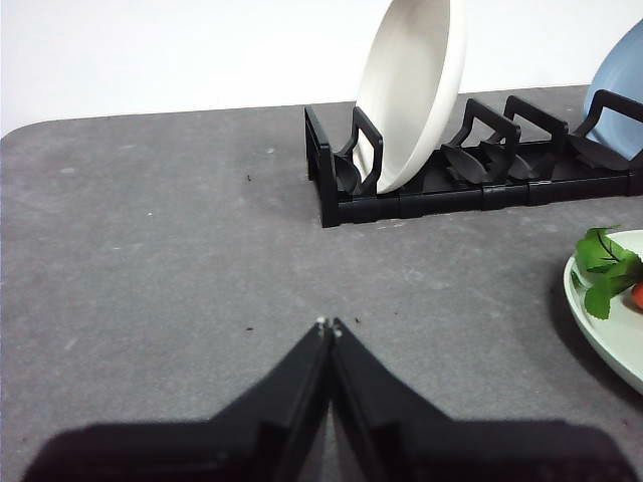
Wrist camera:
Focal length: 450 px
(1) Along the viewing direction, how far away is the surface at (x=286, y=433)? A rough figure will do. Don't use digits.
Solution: Seven centimetres.
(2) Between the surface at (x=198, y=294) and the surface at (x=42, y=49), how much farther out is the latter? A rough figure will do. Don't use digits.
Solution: Thirty-two centimetres.
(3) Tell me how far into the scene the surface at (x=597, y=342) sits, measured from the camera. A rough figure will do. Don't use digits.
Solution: Twenty-six centimetres.
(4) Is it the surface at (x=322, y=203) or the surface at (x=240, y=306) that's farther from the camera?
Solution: The surface at (x=322, y=203).
